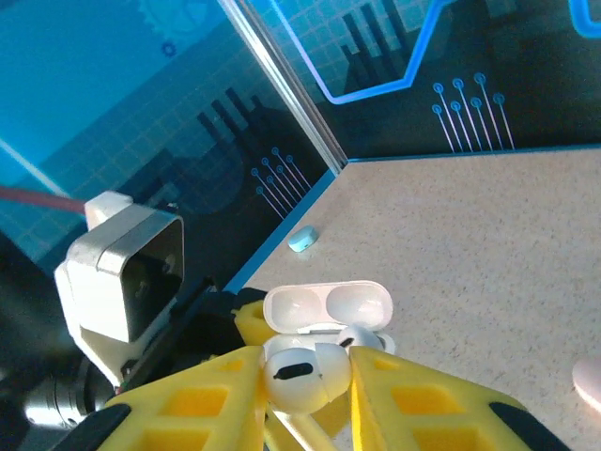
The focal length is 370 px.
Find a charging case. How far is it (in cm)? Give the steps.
Pixel: (307, 315)
Edges: (266, 321), (390, 316)
Span in pixels = √((390 - 266)² + (321 - 316)²) = 124 px
Physical span ≈ 5.7 cm
Distance = focal length · physical span / span in pixels = 370 · 5.7 / 124 = 17.0 cm
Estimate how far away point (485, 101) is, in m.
0.588
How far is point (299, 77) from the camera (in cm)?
83.6
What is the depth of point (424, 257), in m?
0.535
